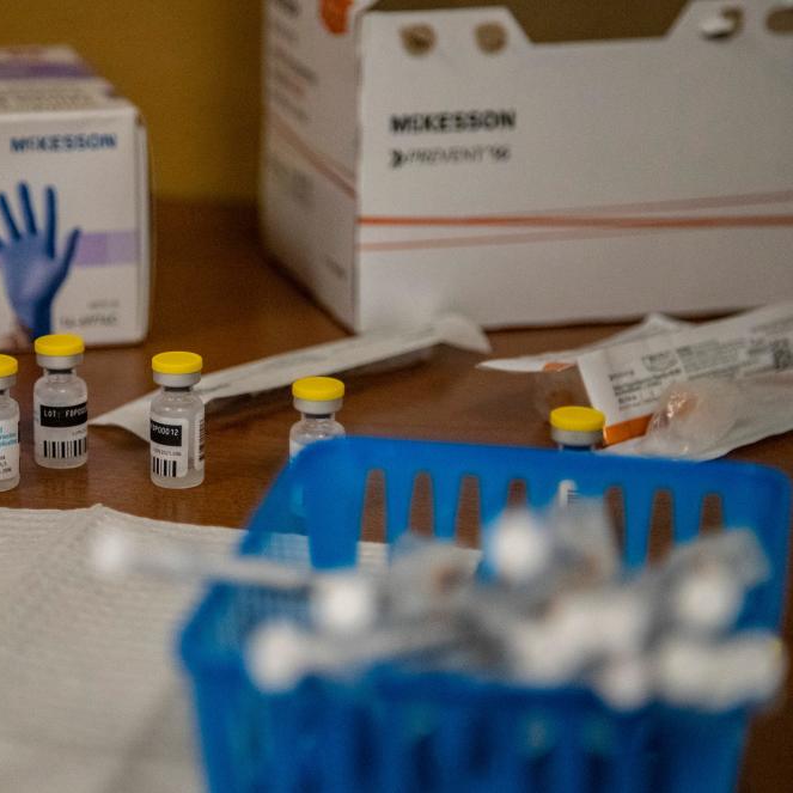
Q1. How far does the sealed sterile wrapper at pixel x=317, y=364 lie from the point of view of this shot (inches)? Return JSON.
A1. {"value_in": 27.5}

